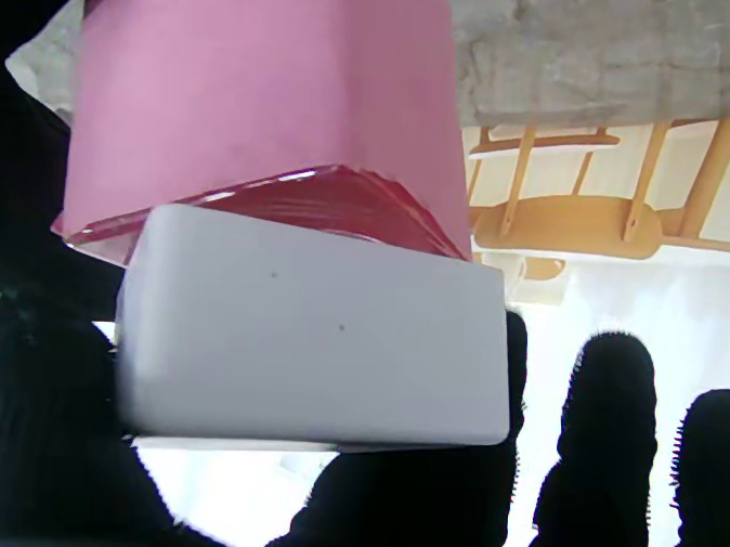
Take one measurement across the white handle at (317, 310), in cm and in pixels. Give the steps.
True size ≈ 2.9 cm
Opposite edges: (307, 441), (324, 232)
Apparent size = √((324 - 307)² + (441 - 232)²) = 210 px
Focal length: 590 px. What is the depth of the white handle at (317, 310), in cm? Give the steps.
Depth = focal length · true size / apparent size = 590 · 2.9 / 210 = 8.1 cm
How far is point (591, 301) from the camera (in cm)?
48.3
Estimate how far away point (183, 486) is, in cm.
69.8
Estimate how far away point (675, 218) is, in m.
0.47
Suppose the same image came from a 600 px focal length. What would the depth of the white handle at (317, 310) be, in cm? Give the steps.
Depth = focal length · true size / apparent size = 600 · 2.9 / 210 = 8.3 cm
